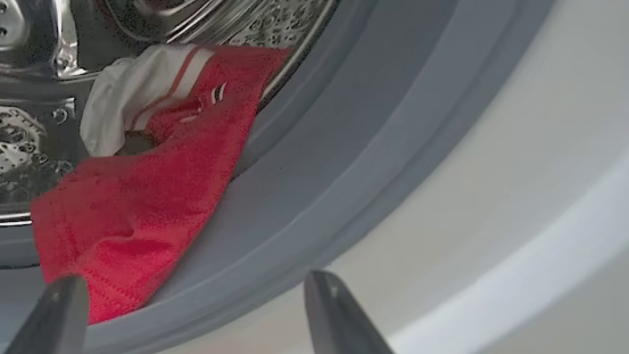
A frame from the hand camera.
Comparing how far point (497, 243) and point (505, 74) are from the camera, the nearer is point (505, 74).
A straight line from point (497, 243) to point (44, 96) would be 15.4 inches long.
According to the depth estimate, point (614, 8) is 6.5 inches from the camera.
